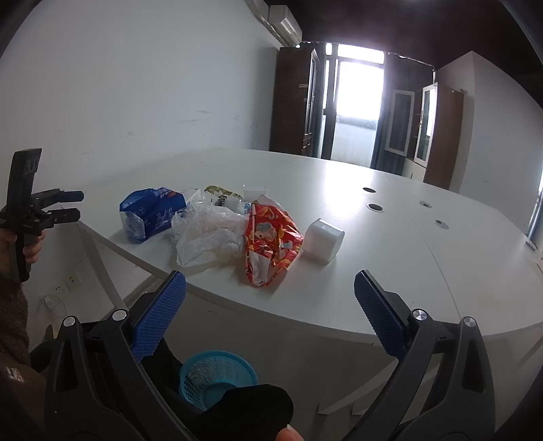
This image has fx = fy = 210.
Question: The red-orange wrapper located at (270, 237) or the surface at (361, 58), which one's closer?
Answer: Looks like the red-orange wrapper located at (270, 237).

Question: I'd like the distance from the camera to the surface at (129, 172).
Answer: I'd estimate 0.84 m.

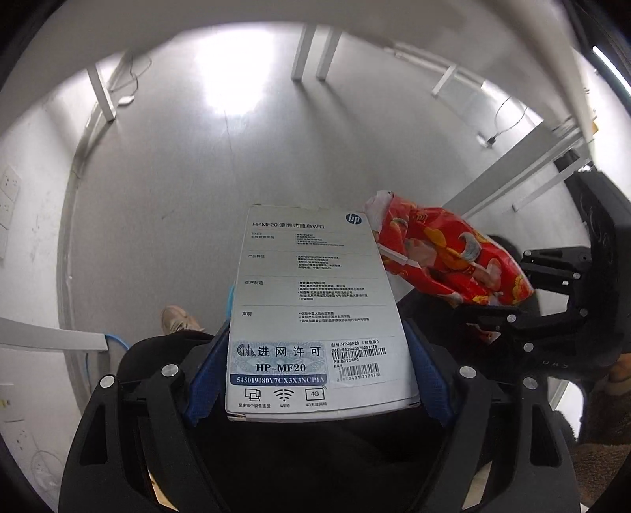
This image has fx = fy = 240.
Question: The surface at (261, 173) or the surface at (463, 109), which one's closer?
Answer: Looks like the surface at (261, 173).

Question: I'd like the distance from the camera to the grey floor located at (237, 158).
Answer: I'd estimate 0.70 m.

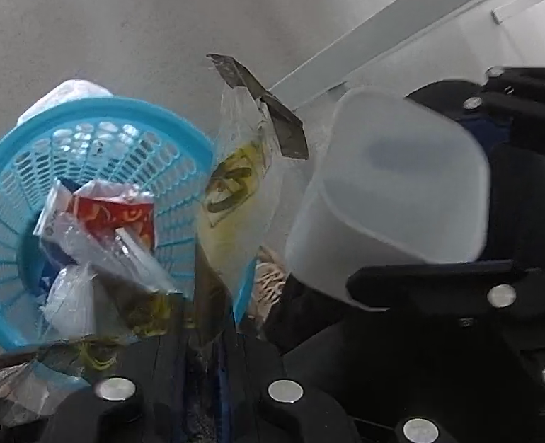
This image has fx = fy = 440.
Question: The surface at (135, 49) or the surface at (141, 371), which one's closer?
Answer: Looks like the surface at (141, 371).

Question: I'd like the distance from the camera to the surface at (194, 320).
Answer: I'd estimate 0.11 m.

